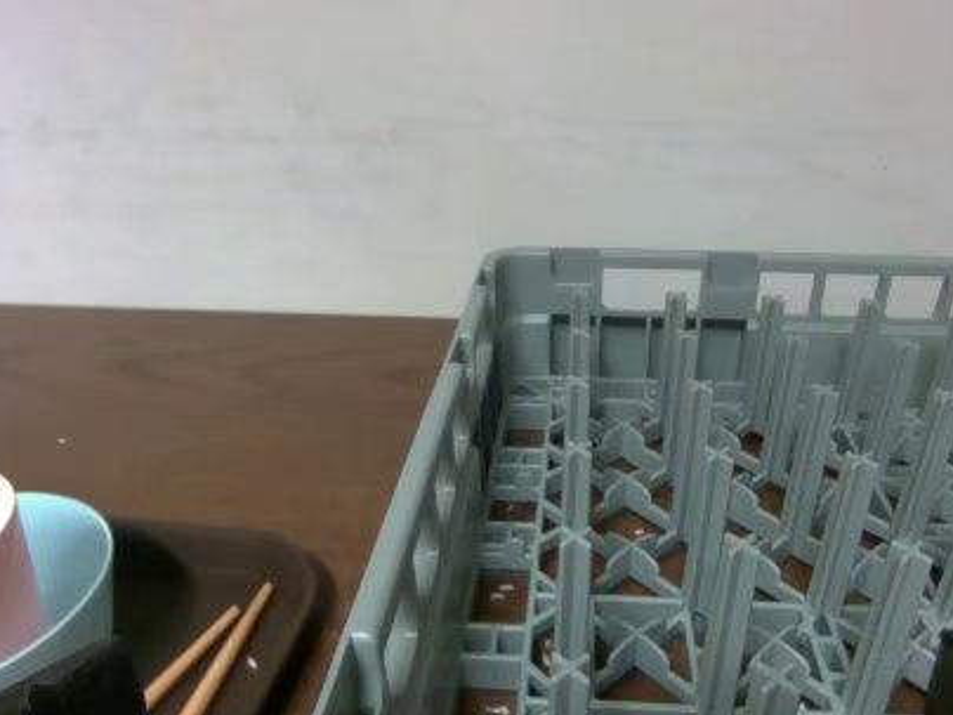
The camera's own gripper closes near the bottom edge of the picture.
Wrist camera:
Q: Exercise: find the lateral displacement from the fingertips to the light-blue cup. (in cm) Tell me briefly.
A: About 19.9 cm left, I think.
Q: Along the approach vector, what's the offset from the TCP to the light-blue cup? (in cm) Tell me briefly.
A: 19.7 cm along the approach axis.
